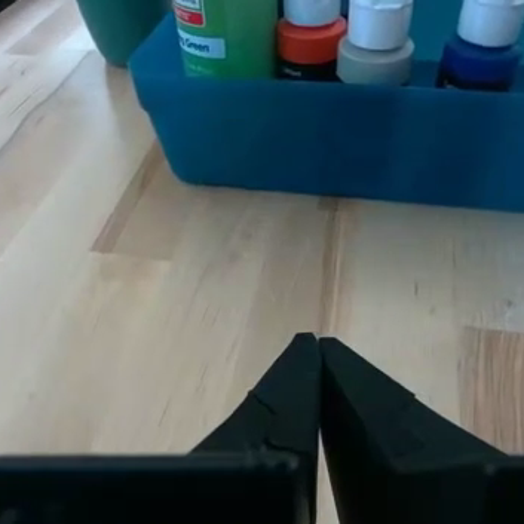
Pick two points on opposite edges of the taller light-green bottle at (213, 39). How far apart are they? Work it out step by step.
Physical span ~ 4.4 cm
Opposite edges: (180, 39), (273, 39)
Span in pixels = 273 - 180 = 93 px
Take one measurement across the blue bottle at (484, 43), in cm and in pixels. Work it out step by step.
Physical span ~ 2.9 cm
Opposite edges: (453, 38), (520, 49)
Span in pixels = sqrt((520 - 453)**2 + (49 - 38)**2) = 68 px
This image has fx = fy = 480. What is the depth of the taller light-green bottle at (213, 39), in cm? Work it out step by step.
Distance from the camera = focal length * physical span / span in pixels = 480 * 4.4 / 93 = 22.7 cm
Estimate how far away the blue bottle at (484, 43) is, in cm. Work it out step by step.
Distance from the camera = focal length * physical span / span in pixels = 480 * 2.9 / 68 = 20.5 cm
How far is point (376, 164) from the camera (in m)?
0.24
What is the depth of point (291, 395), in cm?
7.5
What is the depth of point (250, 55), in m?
0.23
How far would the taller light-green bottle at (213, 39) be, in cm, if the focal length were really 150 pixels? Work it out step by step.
Distance from the camera = focal length * physical span / span in pixels = 150 * 4.4 / 93 = 7.1 cm
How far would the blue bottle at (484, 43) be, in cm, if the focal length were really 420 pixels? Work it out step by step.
Distance from the camera = focal length * physical span / span in pixels = 420 * 2.9 / 68 = 17.9 cm
